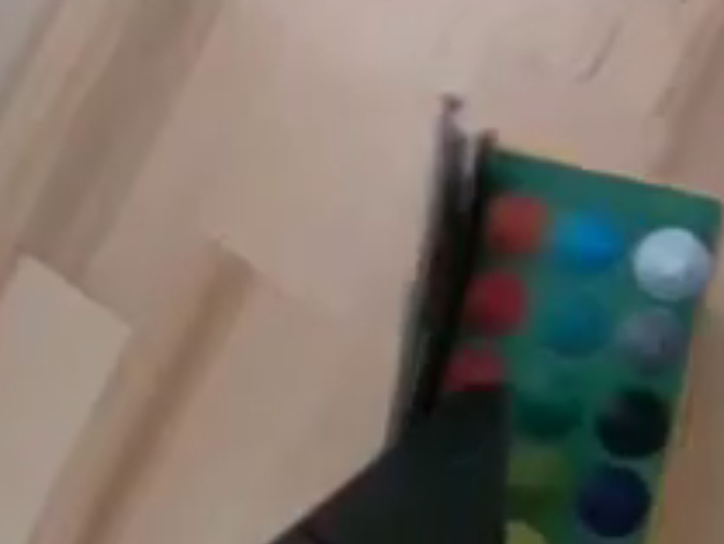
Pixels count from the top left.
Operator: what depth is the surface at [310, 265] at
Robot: That's 9.6 inches.
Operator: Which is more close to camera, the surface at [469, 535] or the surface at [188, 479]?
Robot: Closer: the surface at [469, 535]
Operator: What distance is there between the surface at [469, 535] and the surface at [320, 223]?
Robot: Around 6.5 inches.
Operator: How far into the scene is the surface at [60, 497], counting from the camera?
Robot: Estimated at 10.6 inches.
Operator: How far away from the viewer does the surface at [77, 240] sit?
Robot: That's 11.0 inches.
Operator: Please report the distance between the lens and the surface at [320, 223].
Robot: 9.7 inches from the camera.
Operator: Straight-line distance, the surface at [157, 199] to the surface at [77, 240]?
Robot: Close to 1.0 inches.
